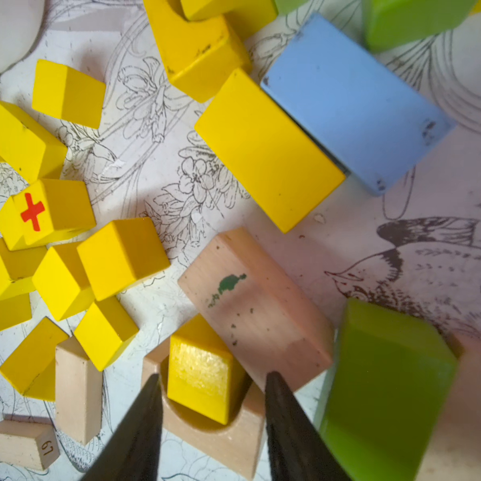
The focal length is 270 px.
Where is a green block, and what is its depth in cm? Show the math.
Location: (400, 22)
Edges: (364, 26), (457, 26)
Size in pixels = 457 - 364 = 93 px
True size ~ 3.1 cm
Depth = focal length * true size / size in pixels = 270 * 3.1 / 93 = 9.0 cm
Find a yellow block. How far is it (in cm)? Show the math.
Location: (269, 154)
Edges: (215, 97), (316, 206)
Size in pixels = sqrt((316 - 215)**2 + (206 - 97)**2) = 149 px
True size ~ 5.9 cm
Depth = focal length * true size / size in pixels = 270 * 5.9 / 149 = 10.7 cm
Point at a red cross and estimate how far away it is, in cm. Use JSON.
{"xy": [34, 207], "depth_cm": 15.2}
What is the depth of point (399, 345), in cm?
8.2
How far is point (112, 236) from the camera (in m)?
0.13
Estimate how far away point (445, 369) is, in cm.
7.7
